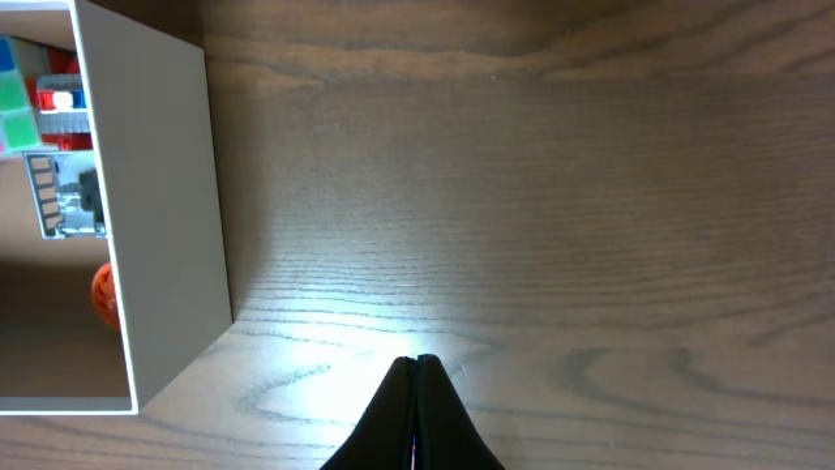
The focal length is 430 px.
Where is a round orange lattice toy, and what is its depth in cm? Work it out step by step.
Location: (106, 306)
Edge pixels: (99, 269), (108, 325)
Size in pixels = √((108 - 99)² + (325 - 269)²) = 57 px
Actual size ≈ 4.0 cm
Depth = focal length · actual size / size in pixels = 430 · 4.0 / 57 = 30.2 cm
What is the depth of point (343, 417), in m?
0.31
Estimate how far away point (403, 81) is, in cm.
26.4
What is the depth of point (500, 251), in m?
0.28
